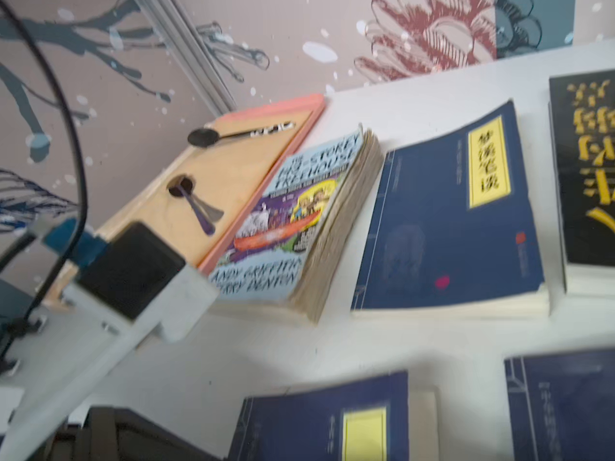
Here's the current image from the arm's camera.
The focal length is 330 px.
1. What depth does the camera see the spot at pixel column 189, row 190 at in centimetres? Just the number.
50.5
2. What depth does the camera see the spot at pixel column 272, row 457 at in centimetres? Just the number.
18.5
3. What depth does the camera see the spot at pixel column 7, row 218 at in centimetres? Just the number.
55.5
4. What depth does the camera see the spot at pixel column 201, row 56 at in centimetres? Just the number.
68.7
